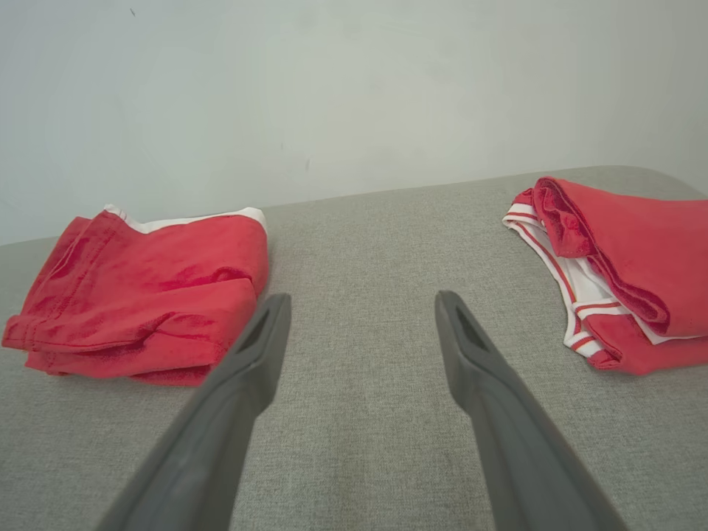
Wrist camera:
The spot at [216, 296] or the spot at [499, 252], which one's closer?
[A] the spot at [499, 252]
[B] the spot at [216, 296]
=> B
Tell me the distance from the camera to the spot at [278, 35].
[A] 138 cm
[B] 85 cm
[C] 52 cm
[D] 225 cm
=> C
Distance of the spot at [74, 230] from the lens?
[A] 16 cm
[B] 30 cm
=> B
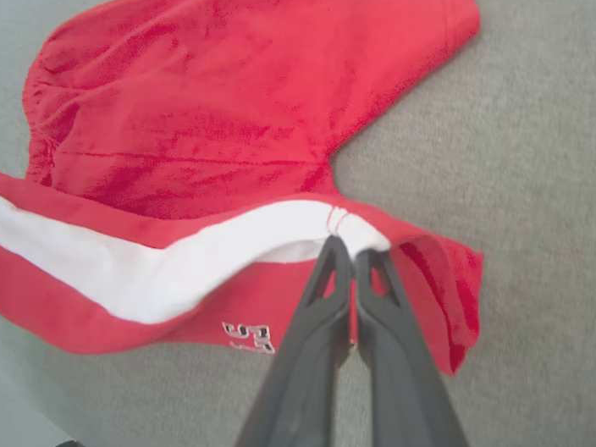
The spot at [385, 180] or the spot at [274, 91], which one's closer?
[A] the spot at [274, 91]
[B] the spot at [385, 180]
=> B
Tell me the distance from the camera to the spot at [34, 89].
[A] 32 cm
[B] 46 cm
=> A
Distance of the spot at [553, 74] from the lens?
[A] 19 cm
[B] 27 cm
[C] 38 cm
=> A
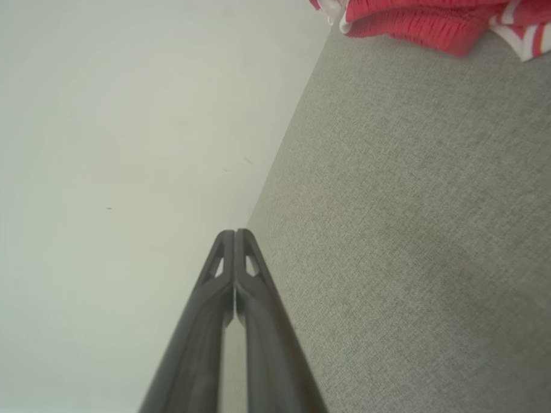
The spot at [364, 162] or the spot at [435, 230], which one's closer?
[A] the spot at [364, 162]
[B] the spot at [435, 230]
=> B
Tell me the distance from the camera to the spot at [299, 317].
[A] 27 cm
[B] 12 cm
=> A
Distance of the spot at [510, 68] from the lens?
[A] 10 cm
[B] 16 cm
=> B
